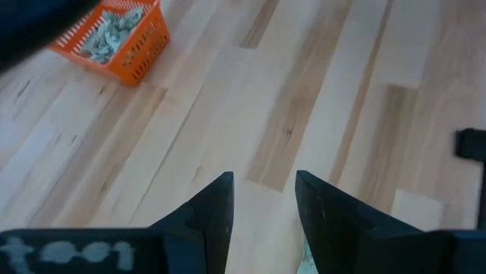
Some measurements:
Q1. How far ahead along the tool axis is the orange tray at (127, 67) from the TCP in cm? Answer in JSON.
A1. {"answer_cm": 20.9}

Q2. What is the two-direction offset between the gripper axis and the orange tray in cm? Answer in JSON. Use signs: + is left and down.
A2. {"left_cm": 15.3, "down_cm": -3.6}

